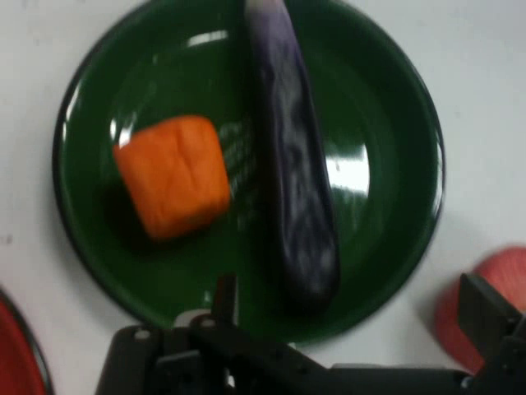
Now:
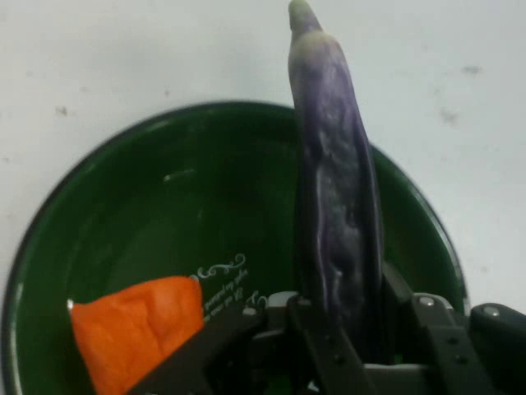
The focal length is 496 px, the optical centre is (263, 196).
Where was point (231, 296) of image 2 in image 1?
[242, 151]
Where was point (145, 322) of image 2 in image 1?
[176, 151]
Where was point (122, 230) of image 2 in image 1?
[143, 96]
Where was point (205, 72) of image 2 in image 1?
out of view
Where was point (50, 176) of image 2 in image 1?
[75, 53]
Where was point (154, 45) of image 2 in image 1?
out of view
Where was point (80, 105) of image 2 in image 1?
out of view
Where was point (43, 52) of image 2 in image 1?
out of view
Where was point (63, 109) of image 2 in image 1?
out of view
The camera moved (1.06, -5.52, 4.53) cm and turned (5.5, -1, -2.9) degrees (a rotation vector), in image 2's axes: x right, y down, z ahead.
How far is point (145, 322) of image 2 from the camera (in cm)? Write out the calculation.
Same point in image 1: (176, 151)
Lens distortion: small
With the camera's turn undone = (176, 151) rotated by (-5.5, 1, 2.9) degrees = (186, 195)
Disparity in y = 195 - 322 = -127 px
Pixels from centre = 195 - 196 = -1 px
Depth = (focal length * move down - pixels from centre * move ahead) / disparity = (496 * (-5.52) - (-1) * 4.53) / (-127) = (-2737.92 - (-4.53)) / (-127) = -2733.39 / (-127) = 21.5 cm
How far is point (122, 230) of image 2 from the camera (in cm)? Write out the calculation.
Same point in image 1: (143, 96)
Lens distortion: small
With the camera's turn undone = (143, 96) rotated by (-5.5, 1, 2.9) degrees = (158, 139)
Disparity in y = 139 - 230 = -91 px
Pixels from centre = 139 - 196 = -57 px
Depth = (focal length * move down - pixels from centre * move ahead) / disparity = (496 * (-5.52) - (-57) * 4.53) / (-91) = (-2737.92 - (-258.21)) / (-91) = -2479.71 / (-91) = 27.2 cm
